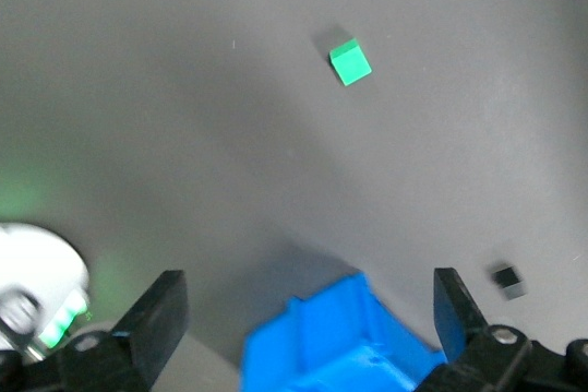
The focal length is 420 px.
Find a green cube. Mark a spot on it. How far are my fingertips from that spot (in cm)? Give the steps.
Where the fingertips would meet: pixel (311, 296), depth ≈ 16.4 cm
Green cube: pixel (348, 60), depth ≈ 48.8 cm
Forward = object depth − fingertip depth = 48.8 − 16.4 = 32.4 cm
Right of the fingertips ≈ 2.2 cm
Down from the fingertips ≈ -15.0 cm
Straight-line distance = √(forward² + right² + down²) = √(32.4² + 2.2² + (-15.0)²) = 35.8 cm
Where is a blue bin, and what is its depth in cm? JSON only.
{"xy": [336, 342], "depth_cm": 58.4}
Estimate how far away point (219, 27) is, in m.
0.48
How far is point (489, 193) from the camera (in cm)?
63.5
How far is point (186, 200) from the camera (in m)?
0.59
